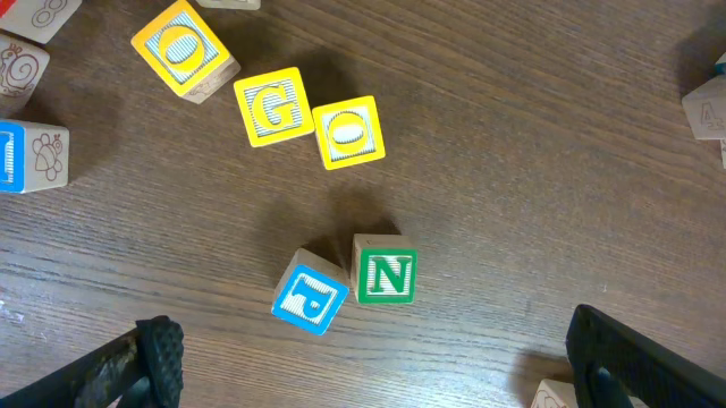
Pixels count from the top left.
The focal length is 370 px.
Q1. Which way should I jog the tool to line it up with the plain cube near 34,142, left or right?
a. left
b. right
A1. a

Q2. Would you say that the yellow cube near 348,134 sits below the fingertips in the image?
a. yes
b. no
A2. b

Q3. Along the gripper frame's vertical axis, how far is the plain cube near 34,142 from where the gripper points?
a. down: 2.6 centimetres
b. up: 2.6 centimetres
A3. b

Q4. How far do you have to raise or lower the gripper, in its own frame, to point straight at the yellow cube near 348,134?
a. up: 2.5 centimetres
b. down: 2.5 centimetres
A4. a

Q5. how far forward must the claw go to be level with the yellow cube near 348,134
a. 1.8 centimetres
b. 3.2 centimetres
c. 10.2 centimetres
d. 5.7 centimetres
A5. c

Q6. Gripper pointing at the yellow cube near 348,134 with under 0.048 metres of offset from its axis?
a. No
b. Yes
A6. b

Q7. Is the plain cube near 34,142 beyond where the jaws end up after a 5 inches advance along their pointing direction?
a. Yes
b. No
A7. b

